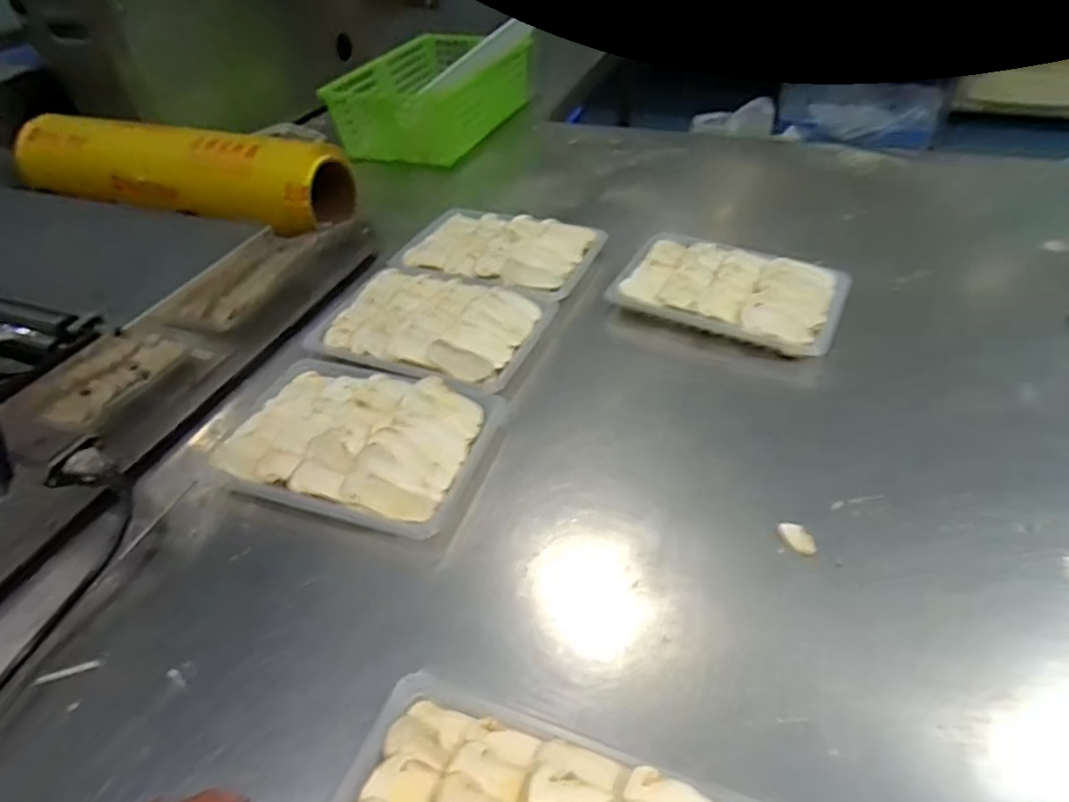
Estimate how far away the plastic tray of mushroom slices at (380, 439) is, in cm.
49.9
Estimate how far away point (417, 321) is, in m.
0.590
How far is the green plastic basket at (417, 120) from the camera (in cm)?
103.3
